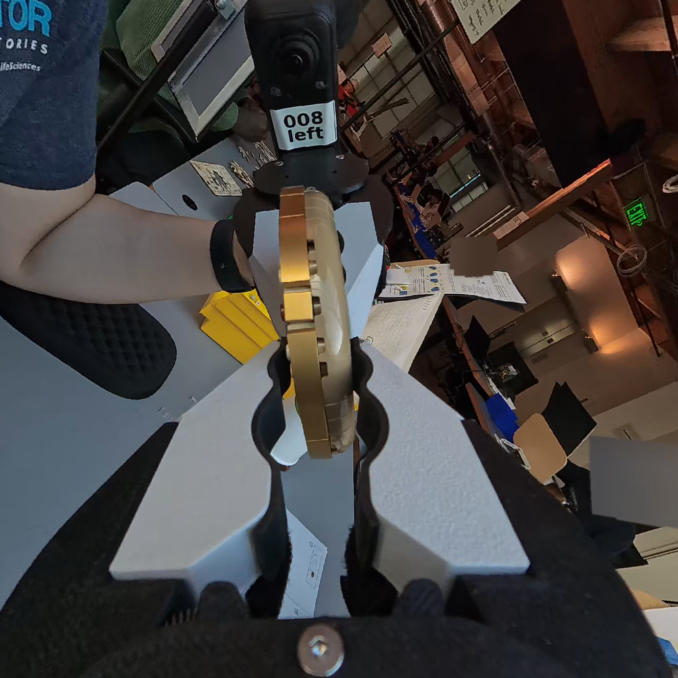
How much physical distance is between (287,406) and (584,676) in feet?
1.596

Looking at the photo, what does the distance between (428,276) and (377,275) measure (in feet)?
3.801

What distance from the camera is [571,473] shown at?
211.8 cm

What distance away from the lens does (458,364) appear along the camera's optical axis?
265.6cm

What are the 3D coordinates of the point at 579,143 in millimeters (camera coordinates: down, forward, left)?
(-2190, 4845, -2741)

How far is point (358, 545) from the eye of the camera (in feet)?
0.258

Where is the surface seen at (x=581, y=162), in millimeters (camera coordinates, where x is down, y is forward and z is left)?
(-2025, 4965, -2840)

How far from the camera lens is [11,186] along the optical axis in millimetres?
295

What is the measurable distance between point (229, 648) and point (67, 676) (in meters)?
0.021

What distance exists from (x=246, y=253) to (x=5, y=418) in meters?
0.272

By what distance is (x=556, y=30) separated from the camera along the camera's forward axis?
14.120 ft

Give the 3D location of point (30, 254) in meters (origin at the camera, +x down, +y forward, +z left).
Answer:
(-0.073, 0.351, 0.275)

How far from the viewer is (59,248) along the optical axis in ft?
1.149

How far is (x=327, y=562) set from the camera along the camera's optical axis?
1.692 ft

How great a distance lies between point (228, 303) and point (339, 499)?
1.168ft

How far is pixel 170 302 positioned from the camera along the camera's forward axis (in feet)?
1.864

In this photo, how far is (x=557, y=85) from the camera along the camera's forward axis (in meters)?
4.555
